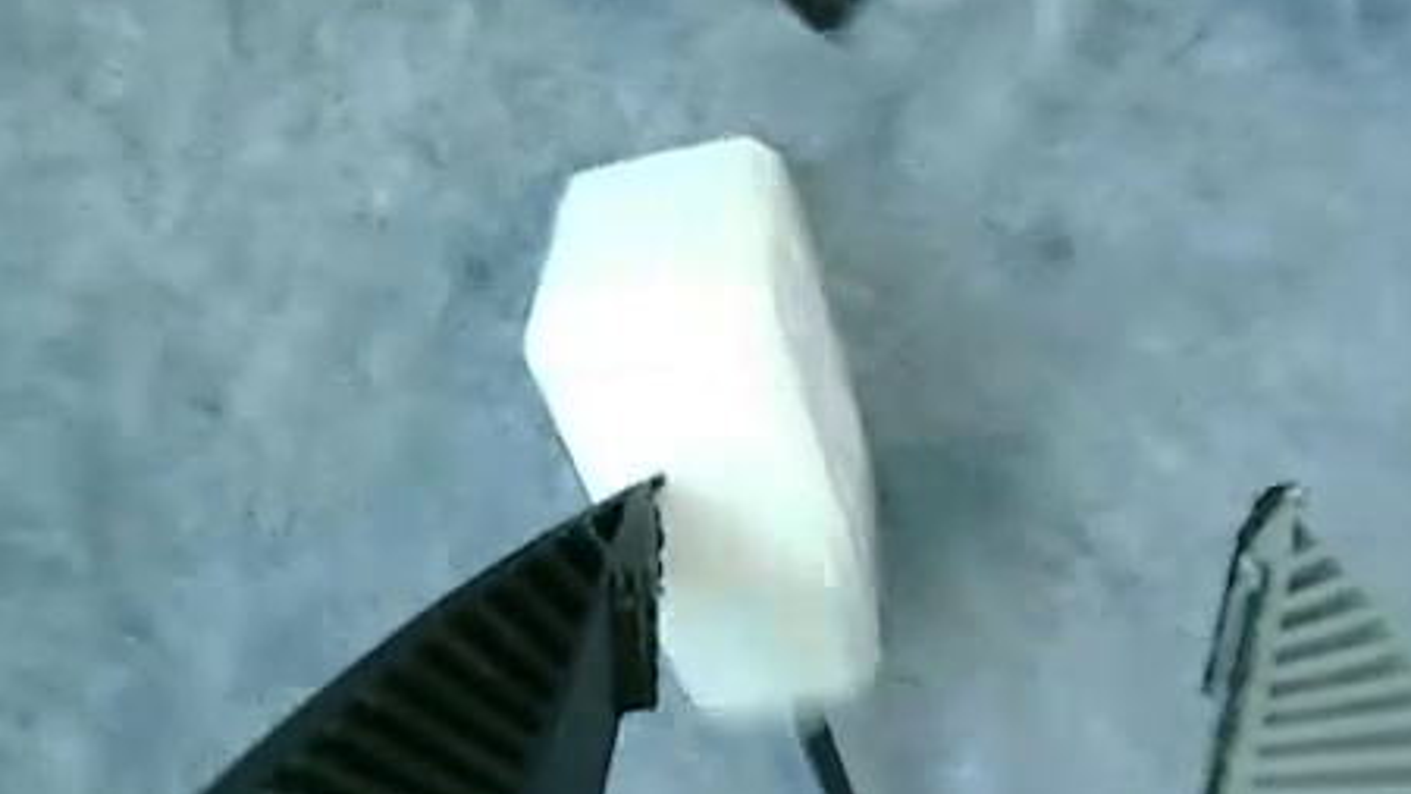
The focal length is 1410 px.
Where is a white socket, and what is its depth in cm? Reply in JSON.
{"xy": [697, 415], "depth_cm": 13.7}
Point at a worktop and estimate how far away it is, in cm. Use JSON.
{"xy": [101, 368], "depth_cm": 17.4}
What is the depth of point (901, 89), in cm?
15.1
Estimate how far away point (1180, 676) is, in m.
0.172
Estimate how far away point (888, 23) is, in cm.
14.8
